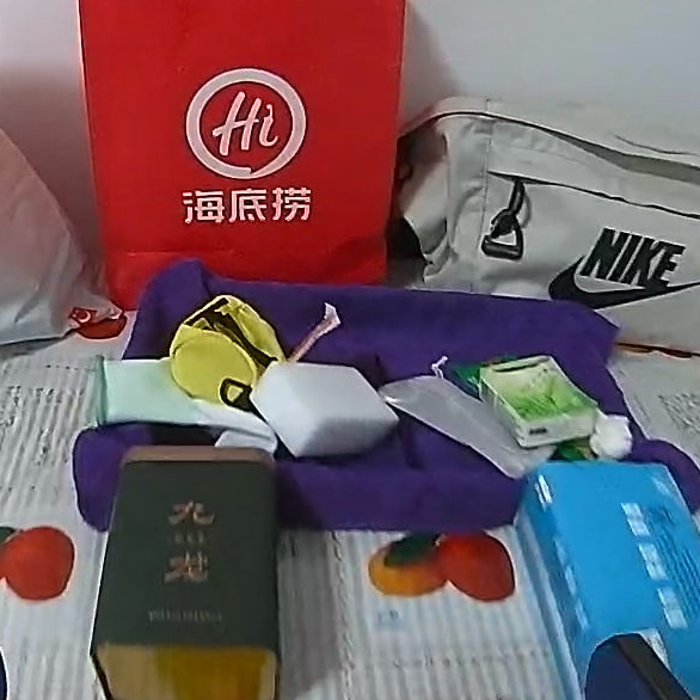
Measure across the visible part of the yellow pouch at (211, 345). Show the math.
Physical size ≈ 5.8 cm
Edge pixels: (180, 324), (261, 378)
Size in pixels = √((261 − 180)² + (378 − 324)²) = 97 px
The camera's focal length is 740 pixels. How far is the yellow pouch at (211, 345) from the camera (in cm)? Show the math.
Depth = focal length × physical size / size in pixels = 740 × 5.8 / 97 = 44.2 cm
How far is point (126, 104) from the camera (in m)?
0.47
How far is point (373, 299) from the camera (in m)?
0.55
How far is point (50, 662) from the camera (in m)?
0.34
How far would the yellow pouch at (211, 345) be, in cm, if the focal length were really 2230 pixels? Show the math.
Depth = focal length × physical size / size in pixels = 2230 × 5.8 / 97 = 133.3 cm
